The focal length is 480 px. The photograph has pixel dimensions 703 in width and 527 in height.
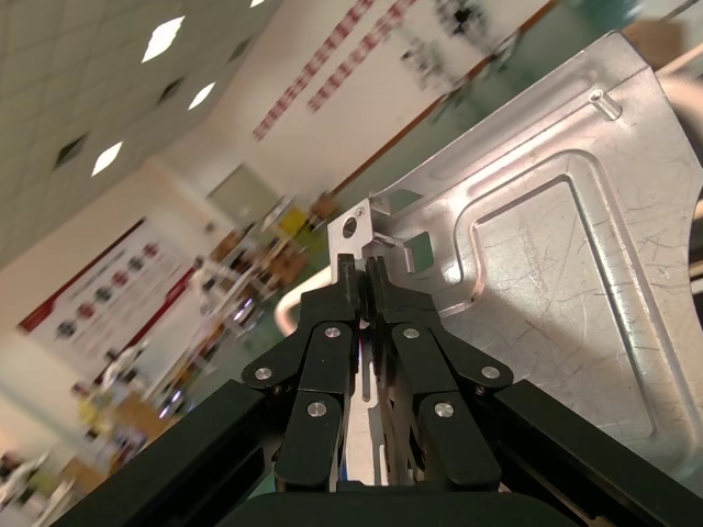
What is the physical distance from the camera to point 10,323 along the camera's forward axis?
5743mm

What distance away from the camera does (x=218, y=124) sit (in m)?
8.547

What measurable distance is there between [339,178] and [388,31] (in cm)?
258.3

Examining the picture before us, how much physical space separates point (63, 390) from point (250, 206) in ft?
13.624

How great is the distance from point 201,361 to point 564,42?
20.671 ft

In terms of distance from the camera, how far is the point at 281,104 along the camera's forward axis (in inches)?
327.64

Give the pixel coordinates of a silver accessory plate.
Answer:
(569, 286)

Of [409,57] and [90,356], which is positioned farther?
[409,57]

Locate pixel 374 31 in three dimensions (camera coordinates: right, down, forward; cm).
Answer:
(35.5, -376.6, 778.0)

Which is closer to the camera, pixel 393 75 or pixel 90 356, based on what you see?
pixel 90 356

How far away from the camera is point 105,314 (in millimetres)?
6341

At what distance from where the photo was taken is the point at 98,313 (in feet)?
20.658

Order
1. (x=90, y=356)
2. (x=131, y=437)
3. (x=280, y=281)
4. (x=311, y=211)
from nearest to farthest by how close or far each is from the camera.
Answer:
1. (x=131, y=437)
2. (x=90, y=356)
3. (x=280, y=281)
4. (x=311, y=211)

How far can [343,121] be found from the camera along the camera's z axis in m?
8.432

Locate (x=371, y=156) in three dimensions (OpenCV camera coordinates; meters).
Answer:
(0.355, -1.936, 8.694)

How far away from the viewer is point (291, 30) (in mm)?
7804

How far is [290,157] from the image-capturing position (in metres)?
8.735

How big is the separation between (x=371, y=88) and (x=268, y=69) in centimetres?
177.9
